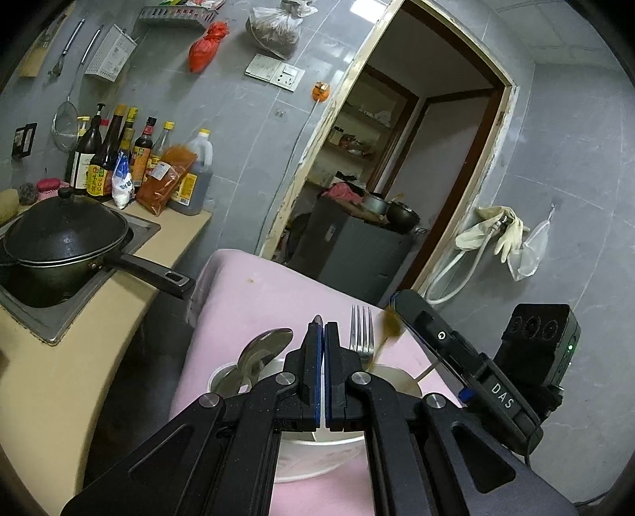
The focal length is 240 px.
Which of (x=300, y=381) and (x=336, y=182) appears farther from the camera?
(x=336, y=182)

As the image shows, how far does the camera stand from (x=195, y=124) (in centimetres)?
58.6

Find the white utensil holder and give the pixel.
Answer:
(318, 457)

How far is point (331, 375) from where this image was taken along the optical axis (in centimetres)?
8.5

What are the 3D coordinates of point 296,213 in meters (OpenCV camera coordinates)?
(-0.195, -0.471, 2.059)

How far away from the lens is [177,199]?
59.5 centimetres

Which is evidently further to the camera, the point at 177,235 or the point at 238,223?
the point at 238,223

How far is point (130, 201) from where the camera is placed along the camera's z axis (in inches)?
20.55

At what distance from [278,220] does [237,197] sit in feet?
0.519

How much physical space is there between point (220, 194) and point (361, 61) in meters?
0.660

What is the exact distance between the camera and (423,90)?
63.94 inches

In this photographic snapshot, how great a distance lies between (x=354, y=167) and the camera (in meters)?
2.043

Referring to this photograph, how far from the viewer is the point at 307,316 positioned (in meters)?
0.456

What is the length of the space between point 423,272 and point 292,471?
3.471ft

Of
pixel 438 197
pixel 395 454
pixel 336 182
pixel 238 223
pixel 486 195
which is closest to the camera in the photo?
pixel 395 454

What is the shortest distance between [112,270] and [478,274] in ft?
3.976

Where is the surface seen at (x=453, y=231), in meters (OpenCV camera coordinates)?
(0.596, -0.162, 0.958)

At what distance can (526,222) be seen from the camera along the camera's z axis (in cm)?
72.3
